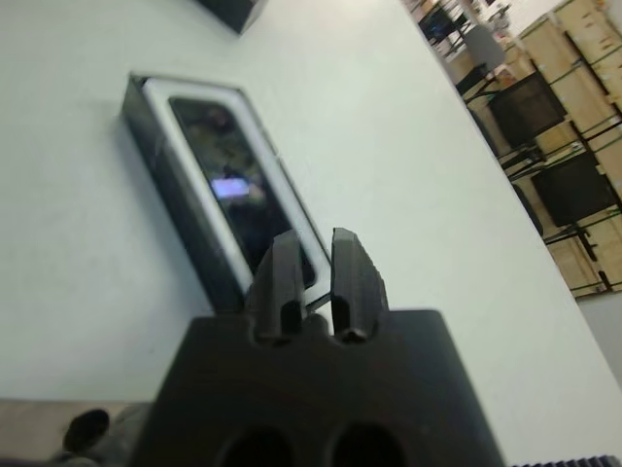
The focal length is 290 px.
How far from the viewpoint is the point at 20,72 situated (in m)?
0.095

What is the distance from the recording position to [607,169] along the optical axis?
6.334 feet

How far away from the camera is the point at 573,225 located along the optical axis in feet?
6.567

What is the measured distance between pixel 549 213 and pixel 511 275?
7.425 feet

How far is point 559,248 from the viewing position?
6.999 feet

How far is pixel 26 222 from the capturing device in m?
0.082

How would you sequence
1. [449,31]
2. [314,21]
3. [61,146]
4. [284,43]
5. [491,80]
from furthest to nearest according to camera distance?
[449,31], [491,80], [314,21], [284,43], [61,146]

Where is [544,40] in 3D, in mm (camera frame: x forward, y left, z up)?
(2262, -1808, 1693)

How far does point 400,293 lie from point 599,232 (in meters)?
2.609

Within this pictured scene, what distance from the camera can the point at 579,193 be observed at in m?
1.945

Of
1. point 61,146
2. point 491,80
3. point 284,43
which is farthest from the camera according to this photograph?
point 491,80

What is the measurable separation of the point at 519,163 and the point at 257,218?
2.610 meters

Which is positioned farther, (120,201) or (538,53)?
(538,53)

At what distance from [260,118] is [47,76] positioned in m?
0.092

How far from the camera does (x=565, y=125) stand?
7.248 feet

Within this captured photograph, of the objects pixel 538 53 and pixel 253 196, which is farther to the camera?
pixel 538 53

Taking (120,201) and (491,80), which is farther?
(491,80)

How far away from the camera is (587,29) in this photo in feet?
6.766

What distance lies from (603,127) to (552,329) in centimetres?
266.2

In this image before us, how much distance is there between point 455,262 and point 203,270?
0.222 meters

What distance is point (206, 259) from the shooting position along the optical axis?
0.330 ft

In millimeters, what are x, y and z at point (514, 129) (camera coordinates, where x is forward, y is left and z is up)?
(2140, -1442, 893)

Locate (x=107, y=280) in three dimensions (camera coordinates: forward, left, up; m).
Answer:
(0.089, 0.066, -0.010)
